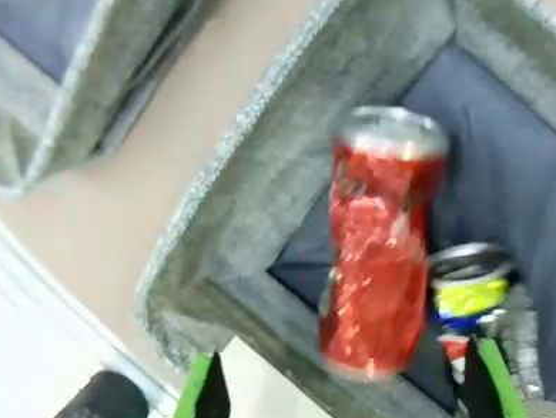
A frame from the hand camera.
would the red can at x=378, y=243 be more than 0.023 meters across
(a) Yes
(b) No
=> (a)
So how far is the basket at x=245, y=209 from the black can at x=478, y=303?
(a) 0.092 meters
(b) 0.130 meters
=> (b)
Can you tell how far the basket is from the camera?
(a) 0.136 meters
(b) 0.276 meters
=> (b)
